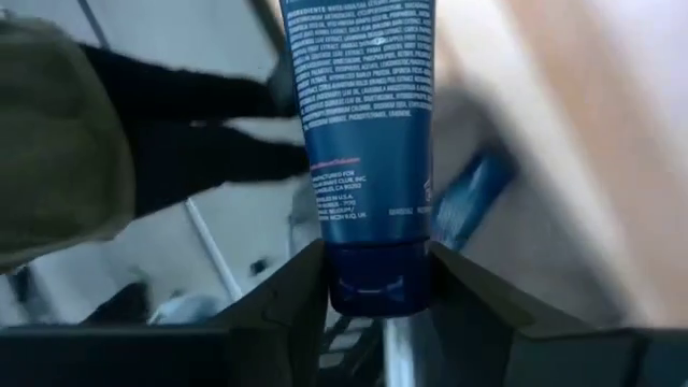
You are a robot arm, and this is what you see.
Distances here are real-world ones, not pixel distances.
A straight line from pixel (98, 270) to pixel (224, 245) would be 1.287 m long.
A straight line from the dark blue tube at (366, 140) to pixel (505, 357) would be 0.052 m long.
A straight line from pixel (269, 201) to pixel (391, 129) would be 1.430 m long.
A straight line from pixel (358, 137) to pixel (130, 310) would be 2.421 m long.
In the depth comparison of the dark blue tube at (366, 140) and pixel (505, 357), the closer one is pixel (505, 357).
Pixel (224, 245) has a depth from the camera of 1.698 m.
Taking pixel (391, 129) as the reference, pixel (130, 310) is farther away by 1.950 m.
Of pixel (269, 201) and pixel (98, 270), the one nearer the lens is pixel (269, 201).
